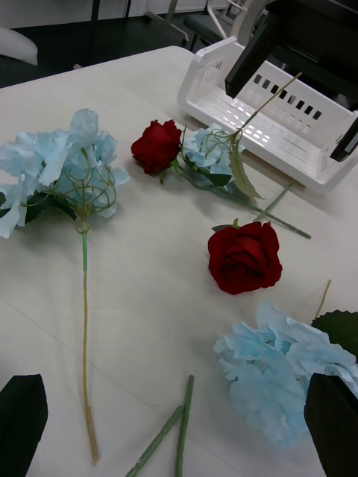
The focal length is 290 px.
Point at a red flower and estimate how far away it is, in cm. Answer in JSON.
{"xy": [249, 257], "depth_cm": 33.9}
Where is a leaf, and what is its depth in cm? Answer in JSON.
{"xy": [236, 165], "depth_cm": 44.5}
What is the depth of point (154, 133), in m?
0.424
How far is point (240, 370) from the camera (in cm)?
27.2
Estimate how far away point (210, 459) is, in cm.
25.3
